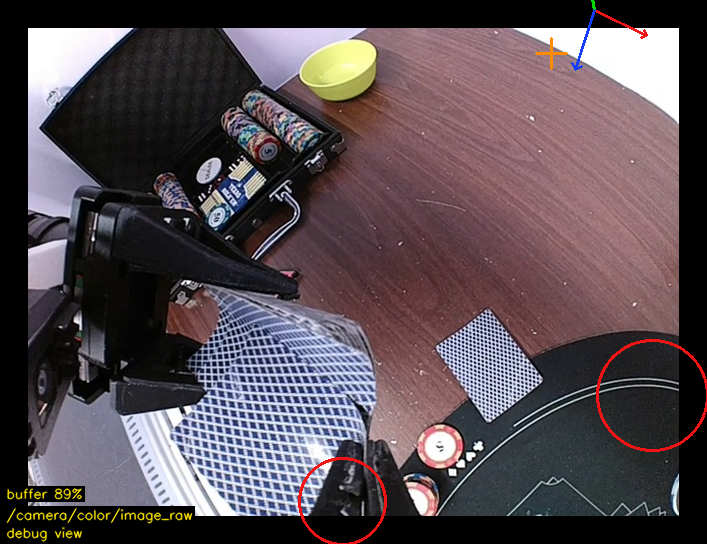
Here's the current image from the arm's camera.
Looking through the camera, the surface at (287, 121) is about 40.9 cm away.
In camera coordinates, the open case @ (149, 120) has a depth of 42.2 cm.
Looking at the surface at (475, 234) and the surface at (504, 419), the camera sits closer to the surface at (504, 419).
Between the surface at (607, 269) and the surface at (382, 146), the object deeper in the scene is the surface at (382, 146).
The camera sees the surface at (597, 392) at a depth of 24.4 cm.
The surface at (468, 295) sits 31.4 cm from the camera.
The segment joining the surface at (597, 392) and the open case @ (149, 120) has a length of 64.9 cm.
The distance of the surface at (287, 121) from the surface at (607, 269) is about 40.7 cm.
